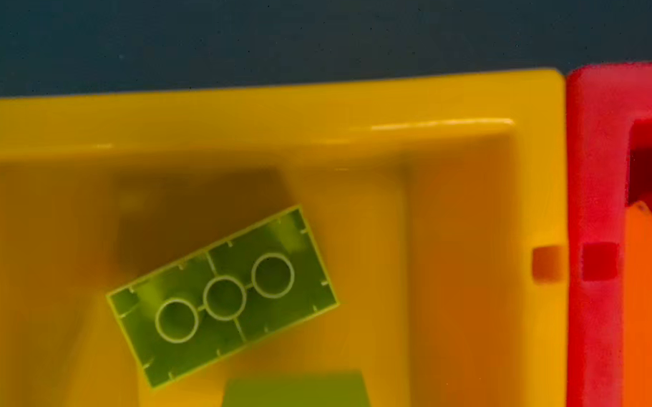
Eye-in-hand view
(1) Let me know whether the point at (17, 247) is farther from the camera than 7.7 centimeters. Answer yes or no.
Solution: yes
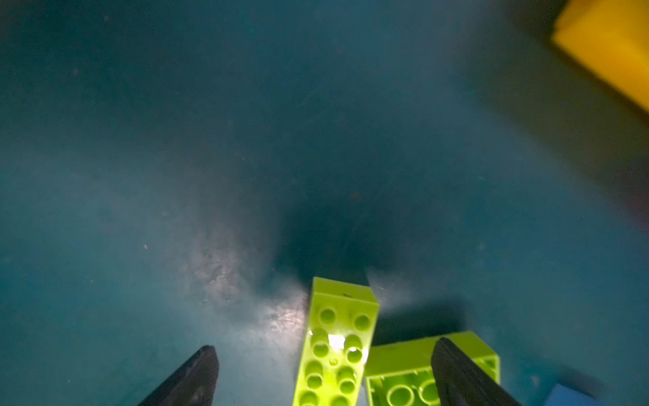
(2) Let me know whether the point at (378, 242) is farther from the camera than 6 centimeters. Answer yes or no.
Solution: yes
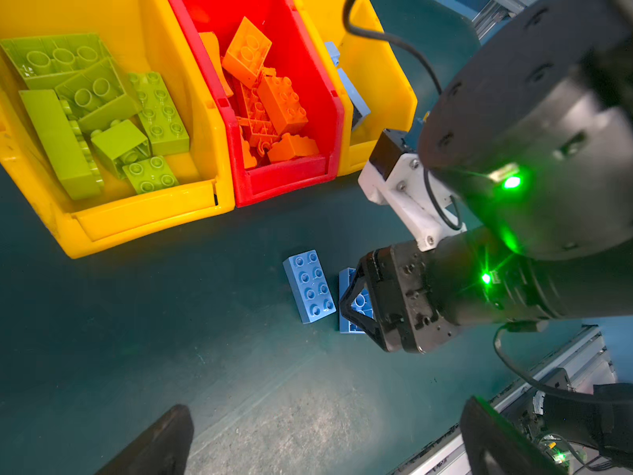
(3) Let me know whether the point at (237, 144) is farther from the camera than 10 centimeters. Answer yes or no.
Solution: yes
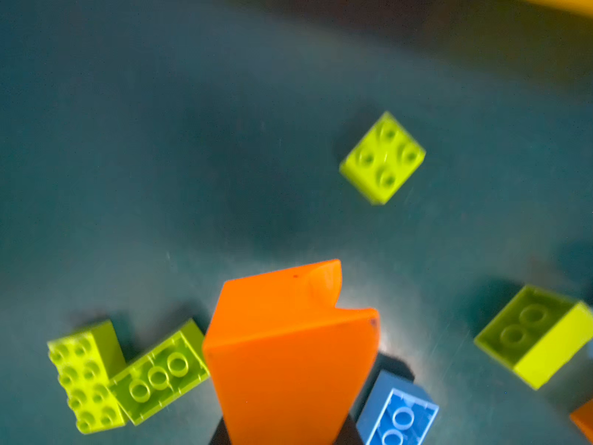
(4) Let me know whether the point at (219, 82) is farther from the camera than 10 centimeters. Answer yes or no.
Solution: yes
